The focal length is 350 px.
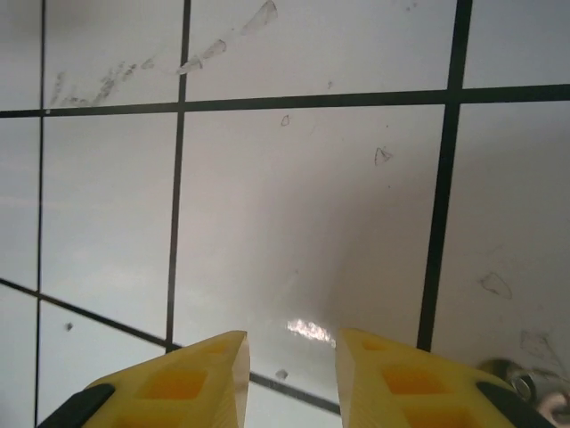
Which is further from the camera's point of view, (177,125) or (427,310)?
(177,125)

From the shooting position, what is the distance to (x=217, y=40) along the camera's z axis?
5.17 inches

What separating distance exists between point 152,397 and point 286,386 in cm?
7.0

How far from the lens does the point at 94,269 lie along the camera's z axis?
17.0 cm

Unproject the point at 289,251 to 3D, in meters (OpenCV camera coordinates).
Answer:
(0.002, 0.012, 0.121)

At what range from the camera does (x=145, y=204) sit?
152 mm

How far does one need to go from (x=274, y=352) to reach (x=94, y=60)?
0.15 metres

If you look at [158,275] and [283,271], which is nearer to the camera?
[283,271]

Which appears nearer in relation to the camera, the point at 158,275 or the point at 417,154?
the point at 417,154

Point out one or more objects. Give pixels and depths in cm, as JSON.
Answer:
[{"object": "worktop", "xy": [303, 205], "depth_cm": 11.8}]

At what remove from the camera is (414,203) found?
102 mm

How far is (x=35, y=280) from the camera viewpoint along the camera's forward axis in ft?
0.64

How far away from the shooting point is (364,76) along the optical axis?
4.20 inches

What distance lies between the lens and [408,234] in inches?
4.06

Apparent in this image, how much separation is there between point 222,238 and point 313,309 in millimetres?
44

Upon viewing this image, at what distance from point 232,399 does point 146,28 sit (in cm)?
14.8

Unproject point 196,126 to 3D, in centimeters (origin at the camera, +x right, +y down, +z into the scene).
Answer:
(-3.5, -3.6, 13.8)

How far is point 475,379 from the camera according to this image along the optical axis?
6.4 centimetres
